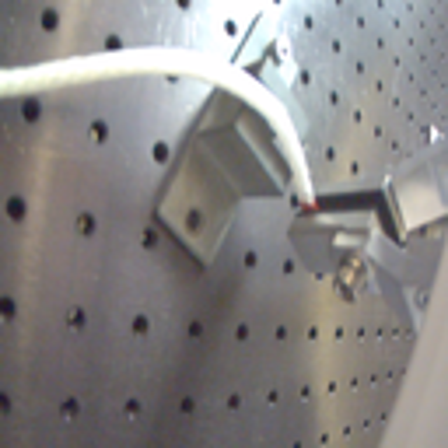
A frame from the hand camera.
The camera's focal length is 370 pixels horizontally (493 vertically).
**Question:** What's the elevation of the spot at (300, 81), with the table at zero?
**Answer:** 0.0 cm.

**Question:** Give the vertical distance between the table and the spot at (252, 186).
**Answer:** 1.5 cm.

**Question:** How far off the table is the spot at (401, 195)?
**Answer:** 7.0 cm.

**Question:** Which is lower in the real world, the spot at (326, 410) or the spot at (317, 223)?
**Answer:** The spot at (326, 410).

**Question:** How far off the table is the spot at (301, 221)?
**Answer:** 3.5 cm.

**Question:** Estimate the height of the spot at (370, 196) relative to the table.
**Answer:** 6.1 cm.

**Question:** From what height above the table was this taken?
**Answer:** 12.5 cm.

